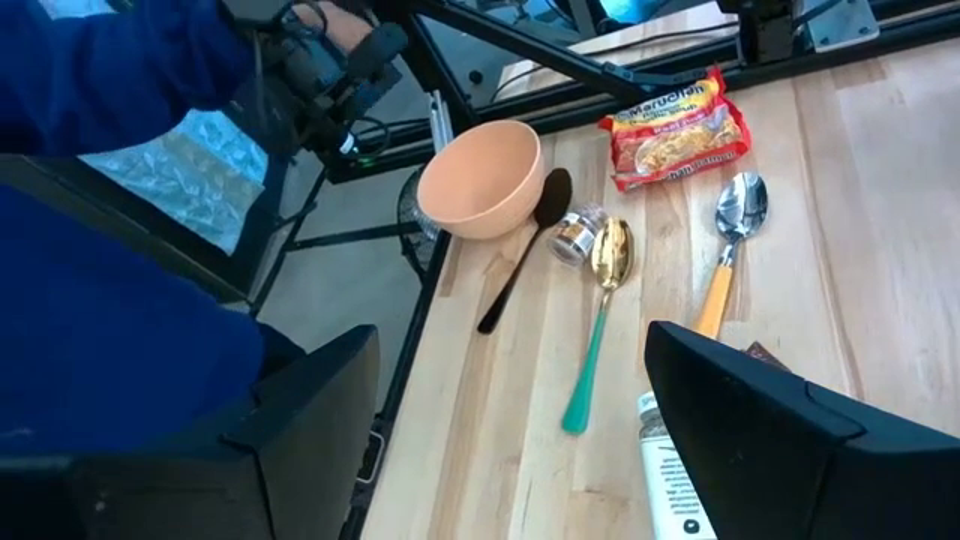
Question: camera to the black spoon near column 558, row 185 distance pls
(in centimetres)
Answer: Approx. 53.8 centimetres.

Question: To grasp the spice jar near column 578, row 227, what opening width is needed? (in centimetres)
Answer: Approx. 3.6 centimetres.

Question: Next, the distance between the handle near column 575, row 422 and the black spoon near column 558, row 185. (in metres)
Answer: Approx. 0.259 metres.

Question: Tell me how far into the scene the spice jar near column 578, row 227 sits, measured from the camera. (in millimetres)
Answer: Approx. 465 millimetres.

